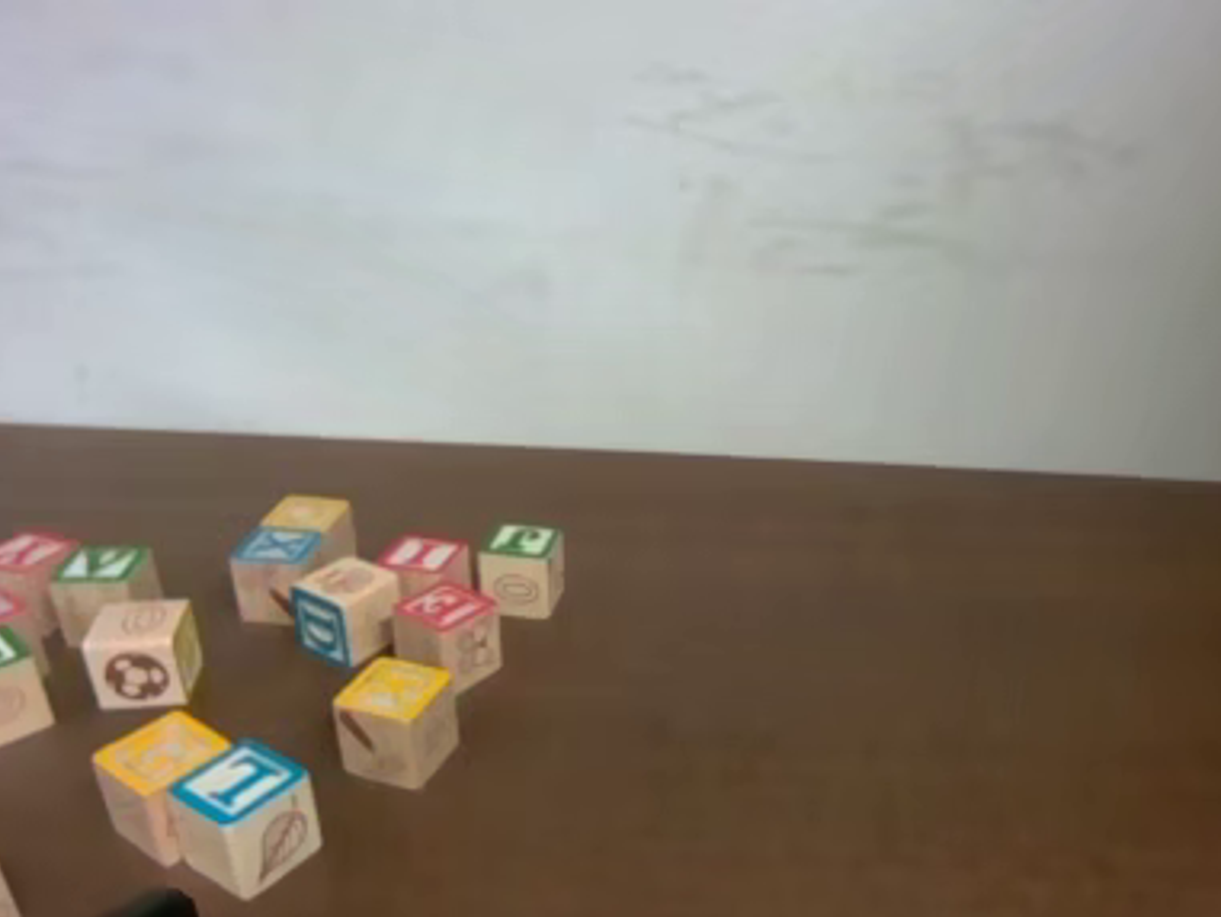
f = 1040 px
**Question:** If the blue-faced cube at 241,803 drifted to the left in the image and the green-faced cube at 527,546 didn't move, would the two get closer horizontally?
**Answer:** No.

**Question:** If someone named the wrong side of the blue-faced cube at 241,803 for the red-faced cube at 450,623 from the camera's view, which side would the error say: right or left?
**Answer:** Left.

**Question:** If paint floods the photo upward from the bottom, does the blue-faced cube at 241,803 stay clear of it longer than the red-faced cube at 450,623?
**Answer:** No.

